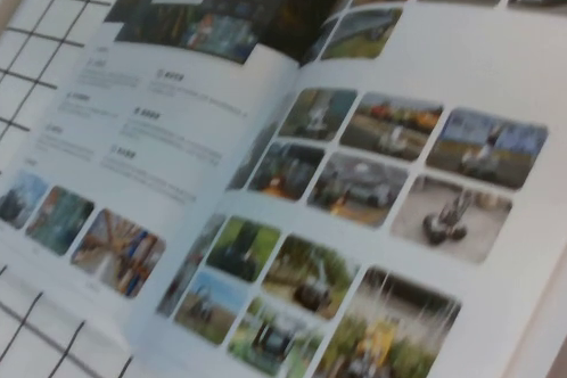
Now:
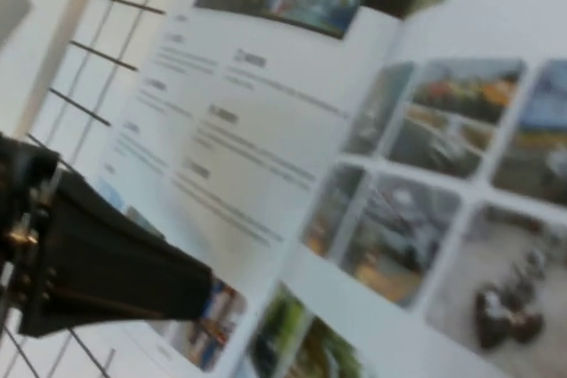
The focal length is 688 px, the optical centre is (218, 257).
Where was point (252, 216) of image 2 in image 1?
[172, 184]
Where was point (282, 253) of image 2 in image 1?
[197, 209]
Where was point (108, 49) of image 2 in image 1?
[26, 71]
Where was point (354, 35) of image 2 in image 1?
[253, 62]
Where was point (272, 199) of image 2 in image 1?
[189, 171]
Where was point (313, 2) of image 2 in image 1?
[222, 39]
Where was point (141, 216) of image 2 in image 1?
[69, 192]
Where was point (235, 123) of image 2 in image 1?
[157, 119]
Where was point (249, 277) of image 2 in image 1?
[170, 226]
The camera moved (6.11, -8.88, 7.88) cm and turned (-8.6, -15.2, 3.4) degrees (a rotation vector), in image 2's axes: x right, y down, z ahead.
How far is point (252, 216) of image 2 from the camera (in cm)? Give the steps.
Match in image 1: (172, 184)
Lens distortion: small
Without the rotation = (172, 184) rotated by (8.6, 15.2, -3.4) degrees = (350, 72)
Shift in y = 72 − 216 = -144 px
Pixels from centre = 72 − 257 = -185 px
Depth = (focal length × move down − pixels from centre × move ahead) / shift = (688 × (-8.88) − (-185) × 7.88) / (-144) = (-6109.44 − (-1457.8)) / (-144) = -4651.64 / (-144) = 32.3 cm
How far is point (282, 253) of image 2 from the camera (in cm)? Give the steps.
Match in image 1: (197, 209)
Lens distortion: small
Without the rotation = (197, 209) rotated by (8.6, 15.2, -3.4) degrees = (378, 96)
Shift in y = 96 − 253 = -157 px
Pixels from centre = 96 − 257 = -161 px
Depth = (focal length × move down − pixels from centre × move ahead) / shift = (688 × (-8.88) − (-161) × 7.88) / (-157) = (-6109.44 − (-1268.68)) / (-157) = -4840.76 / (-157) = 30.8 cm
